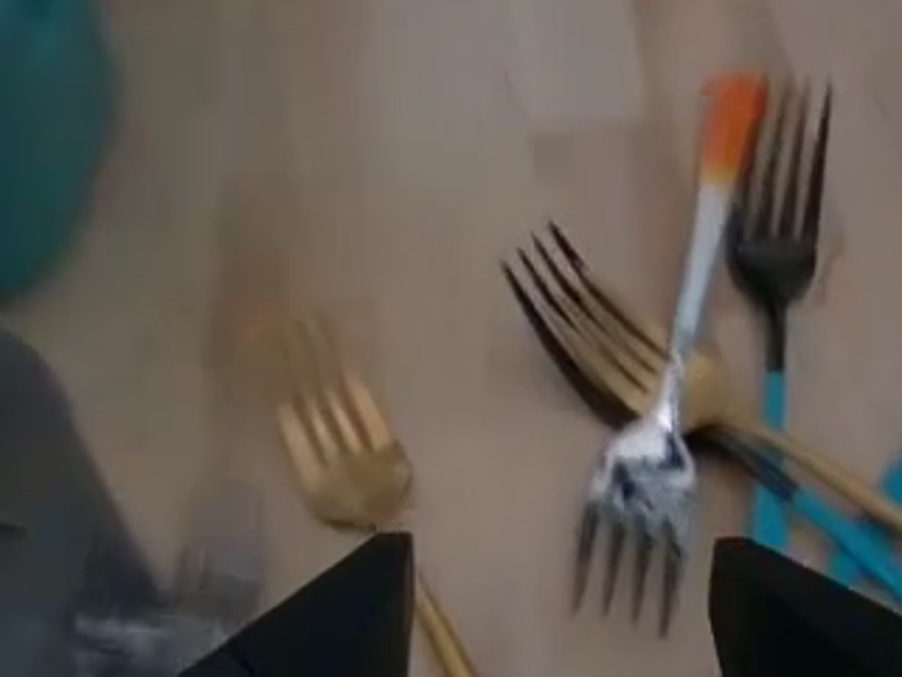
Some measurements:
Operator: Which is nearer the right edge of the frame, the gold fork seen at 349,459 or the silver fork seen at 642,487?
Robot: the silver fork
Operator: If this photo were mirrored left-to-right, would the gold fork seen at 349,459 then appear to the right of the silver fork seen at 642,487?
Robot: yes
